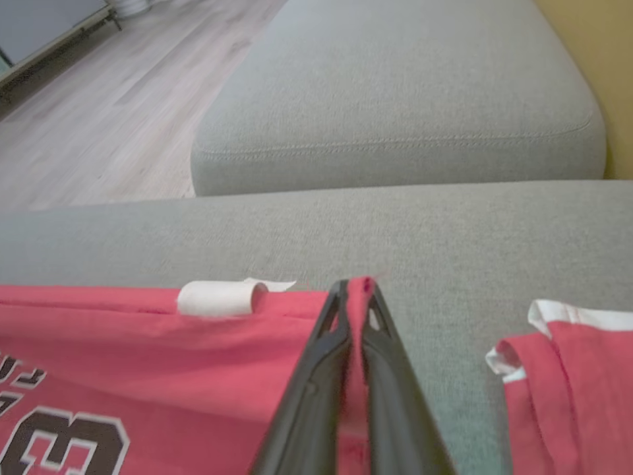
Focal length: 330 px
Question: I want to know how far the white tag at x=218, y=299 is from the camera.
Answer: roughly 119 mm

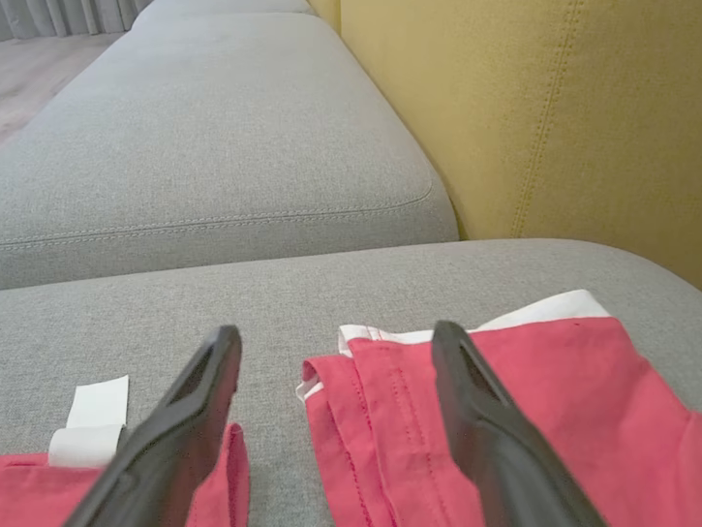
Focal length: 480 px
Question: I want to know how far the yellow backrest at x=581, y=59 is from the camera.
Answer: roughly 395 mm

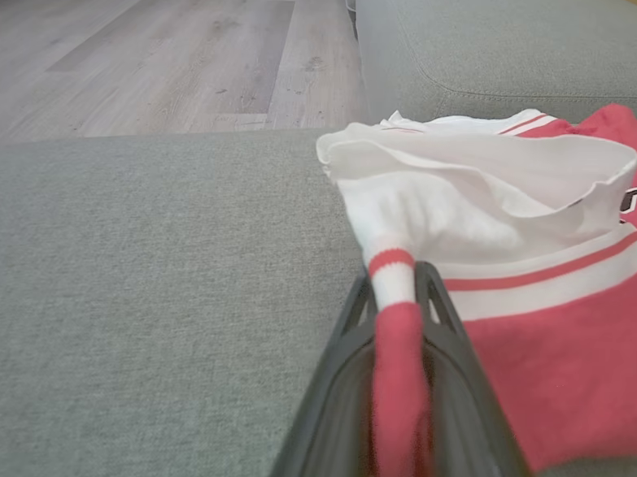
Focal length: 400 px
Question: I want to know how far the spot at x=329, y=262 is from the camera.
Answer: roughly 187 mm

